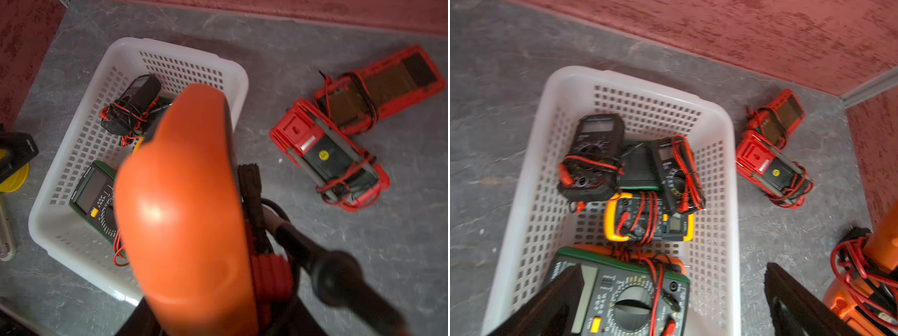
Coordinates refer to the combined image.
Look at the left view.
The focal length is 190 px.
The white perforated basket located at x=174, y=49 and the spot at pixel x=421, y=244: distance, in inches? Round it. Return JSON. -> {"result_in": 19}
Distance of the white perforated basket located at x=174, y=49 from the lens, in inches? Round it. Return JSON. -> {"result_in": 12}
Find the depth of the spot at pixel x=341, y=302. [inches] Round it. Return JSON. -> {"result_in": 3}
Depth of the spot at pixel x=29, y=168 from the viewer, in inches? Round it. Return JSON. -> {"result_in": 17}
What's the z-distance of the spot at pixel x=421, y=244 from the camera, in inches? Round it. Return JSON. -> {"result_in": 12}
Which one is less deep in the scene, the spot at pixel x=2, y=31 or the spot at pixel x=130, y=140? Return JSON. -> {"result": "spot at pixel x=130, y=140"}
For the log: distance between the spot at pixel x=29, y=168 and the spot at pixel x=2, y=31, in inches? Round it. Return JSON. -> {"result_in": 13}
